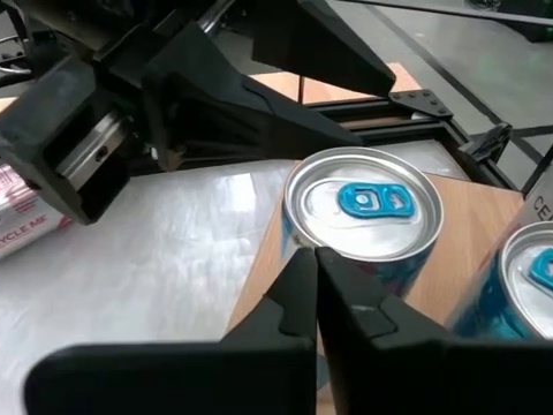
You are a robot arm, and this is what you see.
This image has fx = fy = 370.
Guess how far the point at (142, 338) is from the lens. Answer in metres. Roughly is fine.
0.27 metres.
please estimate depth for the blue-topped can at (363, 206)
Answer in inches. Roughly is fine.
5 inches.
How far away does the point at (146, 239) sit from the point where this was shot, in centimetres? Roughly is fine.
33 centimetres.
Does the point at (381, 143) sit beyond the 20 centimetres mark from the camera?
Yes.
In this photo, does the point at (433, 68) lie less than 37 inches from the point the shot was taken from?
No.
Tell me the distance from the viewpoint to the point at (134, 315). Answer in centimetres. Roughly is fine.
28 centimetres.
